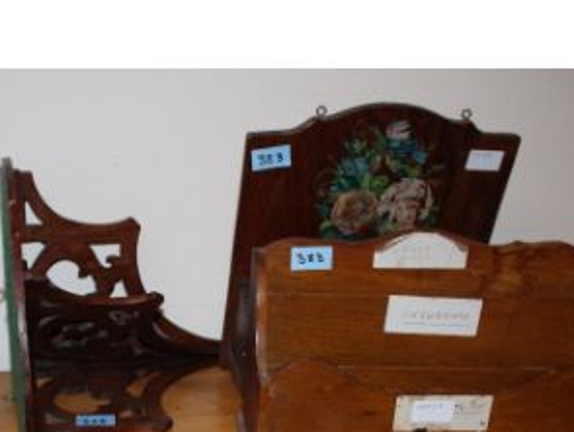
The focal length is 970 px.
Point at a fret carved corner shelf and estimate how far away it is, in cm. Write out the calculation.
Position in the image: (88, 329)
Edges: (6, 161), (120, 431)
Apparent span = sqrt((120 - 6)^2 + (431 - 161)^2) = 293 px
Physical span: about 30.3 cm
Distance = focal length * physical span / apparent span = 970 * 30.3 / 293 = 100.3 cm
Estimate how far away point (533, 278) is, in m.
0.903
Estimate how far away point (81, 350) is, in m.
1.011
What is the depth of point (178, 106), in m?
1.007
